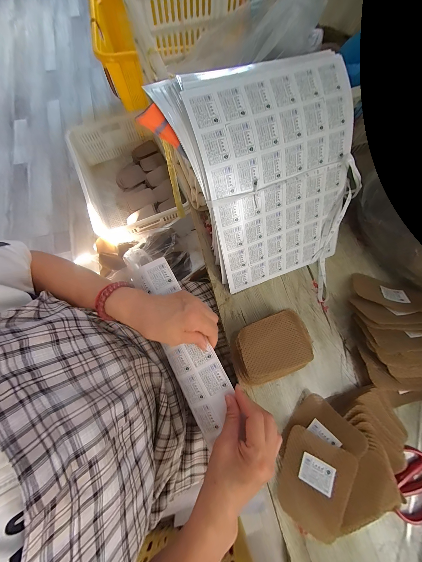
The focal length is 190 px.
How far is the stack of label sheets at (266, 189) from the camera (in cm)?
33.6
